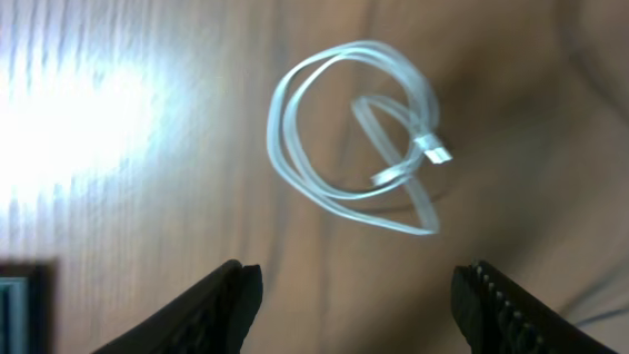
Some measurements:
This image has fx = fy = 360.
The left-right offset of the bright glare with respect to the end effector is 18.5 cm left.
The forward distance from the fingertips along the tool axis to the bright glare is 14.7 cm.
